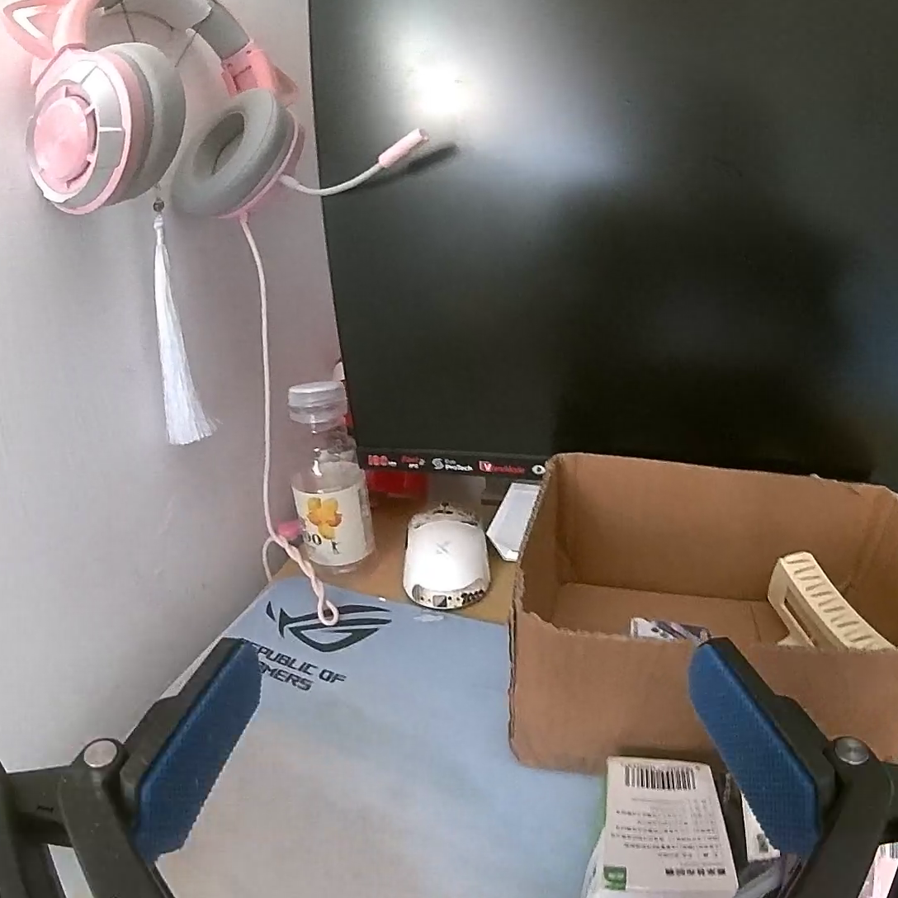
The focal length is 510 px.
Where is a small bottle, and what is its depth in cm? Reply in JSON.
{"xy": [328, 486], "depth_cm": 34.7}
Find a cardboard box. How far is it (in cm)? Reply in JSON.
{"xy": [622, 538], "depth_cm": 32.2}
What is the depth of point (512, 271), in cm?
25.7
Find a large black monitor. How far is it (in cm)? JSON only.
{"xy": [796, 214], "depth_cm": 20.0}
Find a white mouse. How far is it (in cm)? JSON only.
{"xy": [448, 572], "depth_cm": 34.7}
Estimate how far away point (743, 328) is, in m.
0.244
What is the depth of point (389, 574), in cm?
38.1
